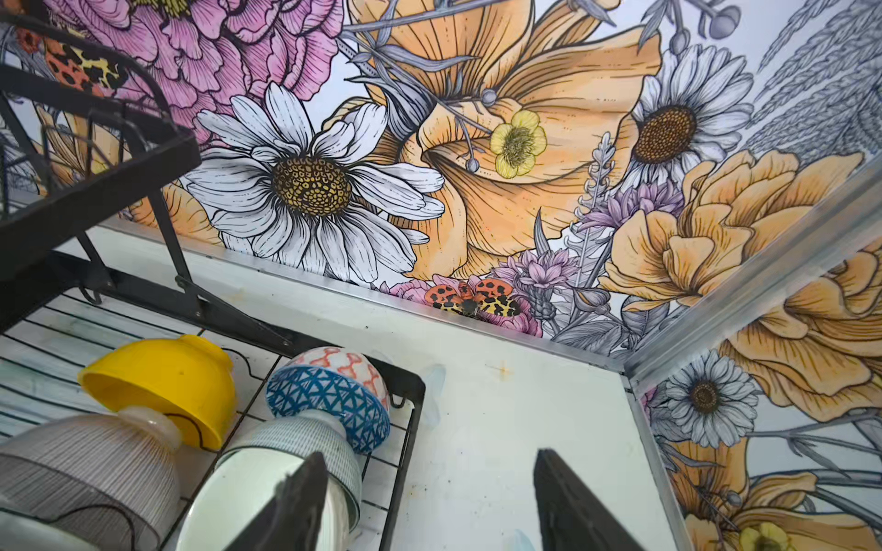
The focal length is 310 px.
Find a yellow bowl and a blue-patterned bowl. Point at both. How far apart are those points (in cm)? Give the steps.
Yellow bowl: at (170, 375), depth ≈ 22.2 cm
Blue-patterned bowl: at (301, 387), depth ≈ 24.5 cm
Offset in the image plane ≈ 8.7 cm
Depth offset = 24.5 - 22.2 = 2.3 cm
Total distance = √(offset in the image plane² + depth offset²) = √(8.7² + 2.3²) = 9.0 cm
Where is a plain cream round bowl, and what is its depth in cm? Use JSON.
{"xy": [237, 490], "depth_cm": 20.3}
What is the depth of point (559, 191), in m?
0.359
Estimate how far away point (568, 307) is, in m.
0.479
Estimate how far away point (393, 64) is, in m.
0.297
